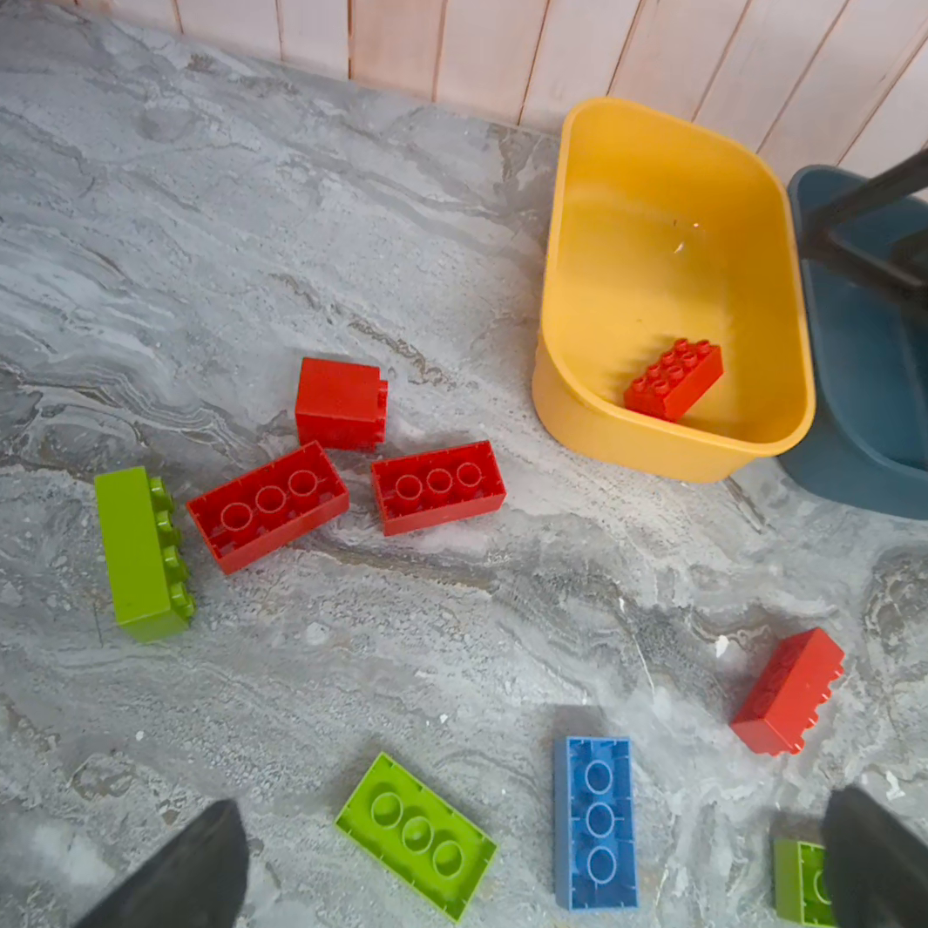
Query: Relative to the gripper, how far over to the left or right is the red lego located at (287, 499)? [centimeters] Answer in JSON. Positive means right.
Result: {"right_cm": -11.8}
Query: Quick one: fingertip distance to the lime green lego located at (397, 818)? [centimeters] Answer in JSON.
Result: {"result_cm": 17.9}
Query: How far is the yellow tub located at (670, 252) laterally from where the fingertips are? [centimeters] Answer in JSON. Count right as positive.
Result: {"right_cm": 10.1}
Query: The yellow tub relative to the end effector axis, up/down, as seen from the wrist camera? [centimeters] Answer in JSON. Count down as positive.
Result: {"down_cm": -3.6}
